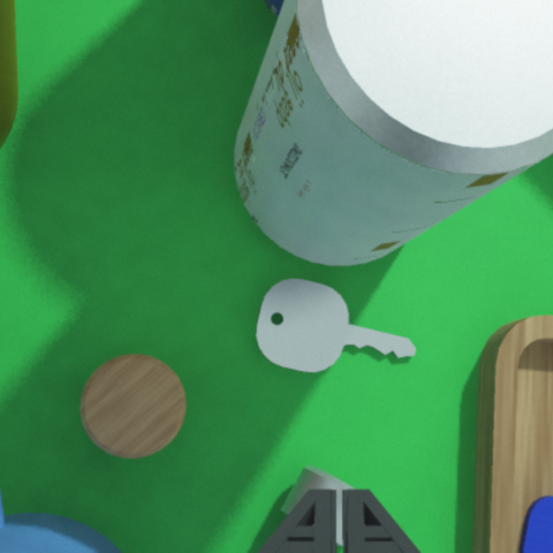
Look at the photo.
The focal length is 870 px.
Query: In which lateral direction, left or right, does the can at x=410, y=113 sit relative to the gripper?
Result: Right, judging by the image.
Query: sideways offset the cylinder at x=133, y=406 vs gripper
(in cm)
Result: Around 5.4 centimeters to the left.
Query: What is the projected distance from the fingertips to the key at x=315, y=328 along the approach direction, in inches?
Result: 4.1 inches ahead.
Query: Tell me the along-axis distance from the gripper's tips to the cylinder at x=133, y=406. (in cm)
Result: 5.8 centimeters more.
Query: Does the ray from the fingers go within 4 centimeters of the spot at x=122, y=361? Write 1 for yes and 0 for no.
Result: 0
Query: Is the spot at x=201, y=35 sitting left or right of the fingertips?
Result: Left, as far as I can tell.
